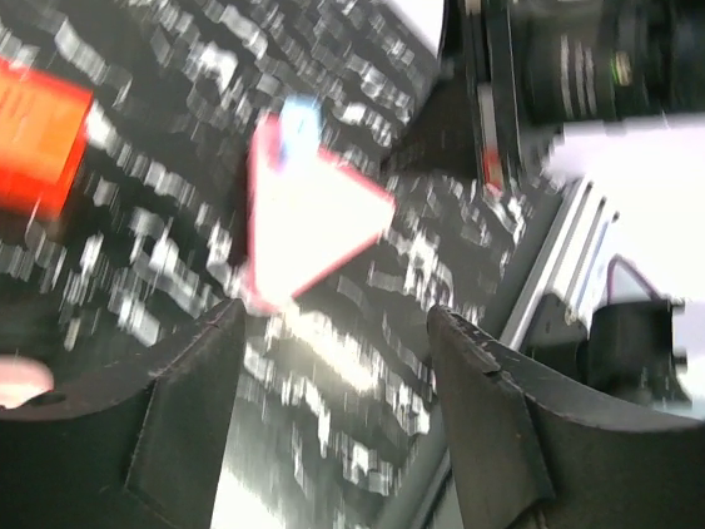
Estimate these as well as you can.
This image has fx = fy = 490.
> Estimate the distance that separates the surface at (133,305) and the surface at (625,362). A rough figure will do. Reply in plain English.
Just about 15 in.
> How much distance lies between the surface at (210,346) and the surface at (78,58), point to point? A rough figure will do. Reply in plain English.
It's about 14 in.
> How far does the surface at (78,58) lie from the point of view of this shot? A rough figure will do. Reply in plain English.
About 14 in from the camera.
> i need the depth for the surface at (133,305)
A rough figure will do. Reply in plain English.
Estimated at 13 in.
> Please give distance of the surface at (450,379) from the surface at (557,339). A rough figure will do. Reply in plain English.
18 in or so.
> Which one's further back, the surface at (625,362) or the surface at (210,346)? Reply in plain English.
That would be the surface at (625,362).
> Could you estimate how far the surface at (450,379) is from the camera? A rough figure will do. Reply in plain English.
5 in from the camera.
